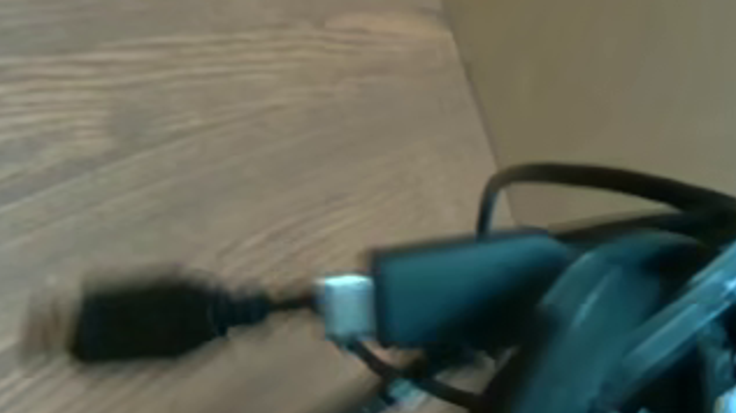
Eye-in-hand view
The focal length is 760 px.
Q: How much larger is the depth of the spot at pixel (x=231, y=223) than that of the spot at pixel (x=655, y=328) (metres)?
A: 0.446 m.
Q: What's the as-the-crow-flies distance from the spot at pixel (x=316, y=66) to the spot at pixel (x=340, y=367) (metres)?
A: 0.280 m.
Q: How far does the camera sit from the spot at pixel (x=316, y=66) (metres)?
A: 0.713 m.
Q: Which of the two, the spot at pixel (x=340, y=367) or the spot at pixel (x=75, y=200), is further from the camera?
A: The spot at pixel (x=340, y=367).
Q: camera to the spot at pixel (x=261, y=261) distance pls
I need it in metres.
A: 0.600 m.
